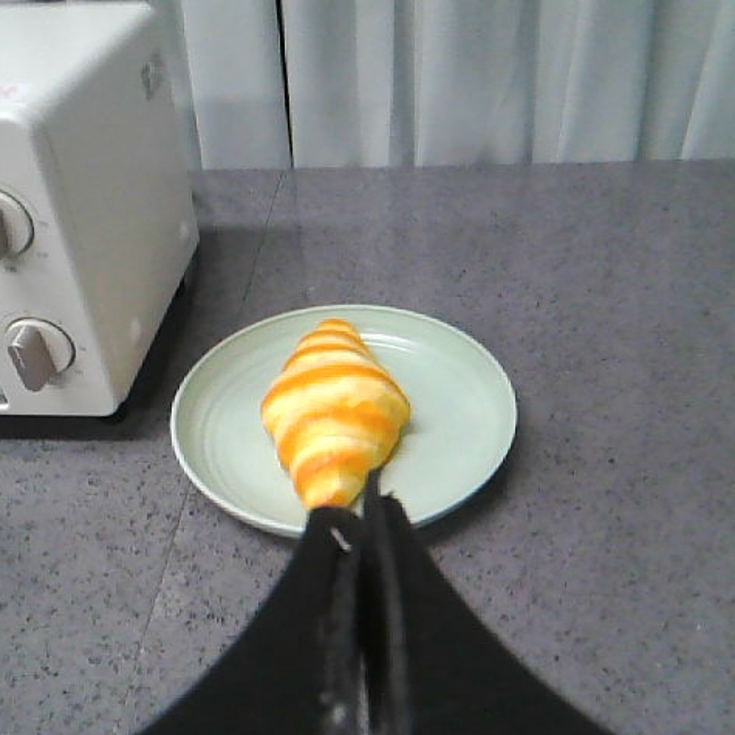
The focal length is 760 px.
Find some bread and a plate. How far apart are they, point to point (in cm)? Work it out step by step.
Bread: at (336, 410), depth ≈ 40.5 cm
Plate: at (457, 440), depth ≈ 43.8 cm
Offset across the image ≈ 7.2 cm
Depth offset = 43.8 − 40.5 = 3.3 cm
Straight-line distance = √(offset across the image² + depth offset²) = √(7.2² + 3.3²) = 7.9 cm
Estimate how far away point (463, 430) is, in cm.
44.4
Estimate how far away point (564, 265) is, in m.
0.598
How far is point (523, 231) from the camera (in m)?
0.645
